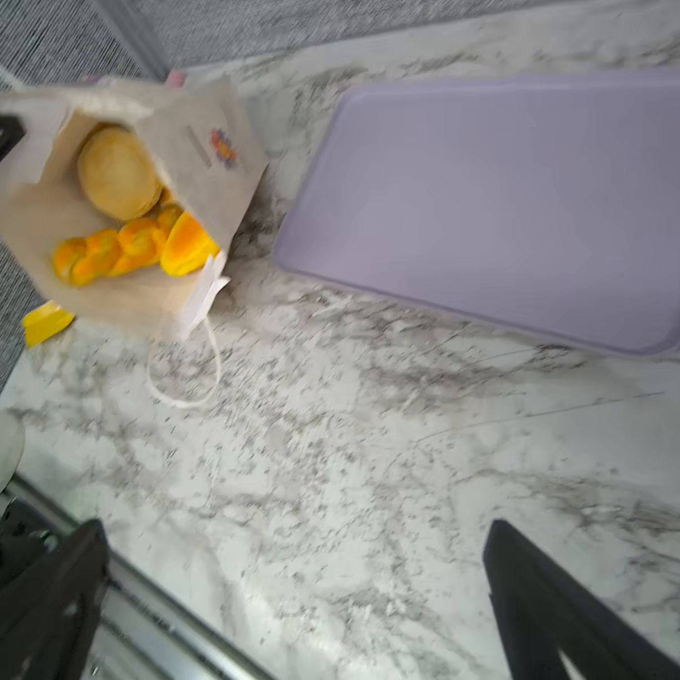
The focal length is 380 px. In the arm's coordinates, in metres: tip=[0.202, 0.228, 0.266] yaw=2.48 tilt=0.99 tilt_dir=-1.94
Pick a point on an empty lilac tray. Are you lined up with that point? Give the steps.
Empty lilac tray: at (507, 206)
Going straight down, the gripper lands at: (425, 532)
Gap right in the picture ≈ 0.120 m
Gap up in the picture ≈ 0.268 m
Picture right, in the arm's axes = (cos(yaw), sin(yaw)) = (cos(2.48), sin(2.48)) = (-0.789, 0.614)
Picture up, in the arm's axes = (-sin(yaw), cos(yaw)) = (-0.614, -0.789)
Move = gap right × picture right + gap up × picture up = 0.120 × (-0.789, 0.614) + 0.268 × (-0.614, -0.789) = (-0.259, -0.138) m
Target = tip + move = (0.202, 0.228) + (-0.259, -0.138) = (-0.057, 0.090) m
Length of the move = √((-0.259)² + (-0.138)²) = 0.293 m
Lined up (within 0.02 m)? 0.293 ≥ 0.02, so no
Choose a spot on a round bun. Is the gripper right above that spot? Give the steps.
Round bun: at (119, 171)
Going straight down, the gripper lands at: (425, 532)
Gap right in the picture ≈ -0.230 m
Gap up in the picture ≈ 0.305 m
Picture right, in the arm's axes = (cos(yaw), sin(yaw)) = (cos(2.48), sin(2.48)) = (-0.789, 0.614)
Picture up, in the arm's axes = (-sin(yaw), cos(yaw)) = (-0.614, -0.789)
Move = gap right × picture right + gap up × picture up = -0.230 × (-0.789, 0.614) + 0.305 × (-0.614, -0.789) = (-0.006, -0.382) m
Target = tip + move = (0.202, 0.228) + (-0.006, -0.382) = (0.196, -0.154) m
Length of the move = √((-0.006)² + (-0.382)²) = 0.382 m
Lined up (within 0.02 m)? 0.382 ≥ 0.02, so no
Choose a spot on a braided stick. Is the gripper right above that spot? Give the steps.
Braided stick: at (119, 253)
Going straight down, the gripper lands at: (425, 532)
Gap right in the picture ≈ -0.263 m
Gap up in the picture ≈ 0.251 m
Picture right, in the arm's axes = (cos(yaw), sin(yaw)) = (cos(2.48), sin(2.48)) = (-0.789, 0.614)
Picture up, in the arm's axes = (-sin(yaw), cos(yaw)) = (-0.614, -0.789)
Move = gap right × picture right + gap up × picture up = -0.263 × (-0.789, 0.614) + 0.251 × (-0.614, -0.789) = (0.053, -0.360) m
Target = tip + move = (0.202, 0.228) + (0.053, -0.360) = (0.255, -0.132) m
Length of the move = √(0.053² + (-0.360)²) = 0.364 m
Lined up (within 0.02 m)? 0.364 ≥ 0.02, so no
